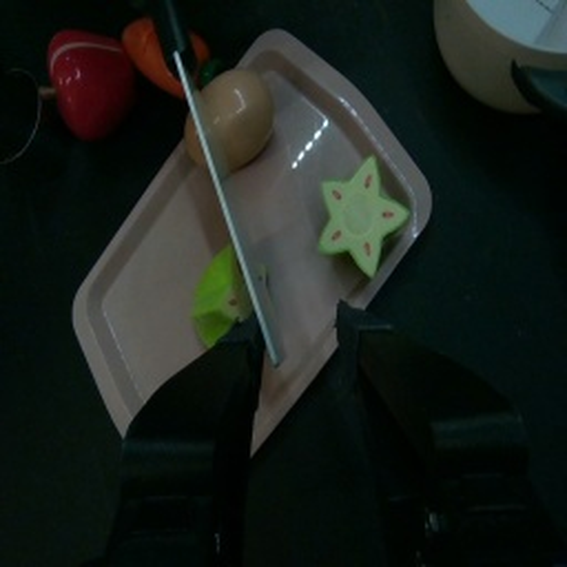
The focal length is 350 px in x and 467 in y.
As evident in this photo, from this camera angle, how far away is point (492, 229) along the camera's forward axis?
0.197m

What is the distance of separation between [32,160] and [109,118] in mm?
67

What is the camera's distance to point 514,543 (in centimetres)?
6.4

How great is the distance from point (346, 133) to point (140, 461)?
196mm

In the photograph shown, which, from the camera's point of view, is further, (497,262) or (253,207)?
(253,207)

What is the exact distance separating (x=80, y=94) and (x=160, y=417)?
0.724ft

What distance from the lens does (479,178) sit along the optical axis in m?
0.202

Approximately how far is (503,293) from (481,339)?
2.3 cm

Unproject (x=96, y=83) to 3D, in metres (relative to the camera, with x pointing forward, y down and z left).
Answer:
(0.232, -0.100, 0.127)

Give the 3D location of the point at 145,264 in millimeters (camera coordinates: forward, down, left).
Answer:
(245, -9, 99)

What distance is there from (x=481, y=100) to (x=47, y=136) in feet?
0.973

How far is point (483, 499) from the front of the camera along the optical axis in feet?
0.227

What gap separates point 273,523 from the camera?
202mm

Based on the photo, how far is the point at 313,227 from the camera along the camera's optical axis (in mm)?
220

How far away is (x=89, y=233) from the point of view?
0.260 metres

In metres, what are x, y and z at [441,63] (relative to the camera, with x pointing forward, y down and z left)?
(0.217, -0.103, -0.099)

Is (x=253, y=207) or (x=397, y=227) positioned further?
(x=253, y=207)

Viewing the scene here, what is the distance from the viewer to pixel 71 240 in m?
0.263

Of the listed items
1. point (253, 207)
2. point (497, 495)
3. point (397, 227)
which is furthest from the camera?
point (253, 207)

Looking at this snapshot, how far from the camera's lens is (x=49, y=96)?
23.9 cm

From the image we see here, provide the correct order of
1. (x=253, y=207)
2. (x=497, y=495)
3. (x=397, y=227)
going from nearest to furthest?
(x=497, y=495) → (x=397, y=227) → (x=253, y=207)

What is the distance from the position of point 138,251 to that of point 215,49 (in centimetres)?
12.5

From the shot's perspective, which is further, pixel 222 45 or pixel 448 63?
pixel 222 45
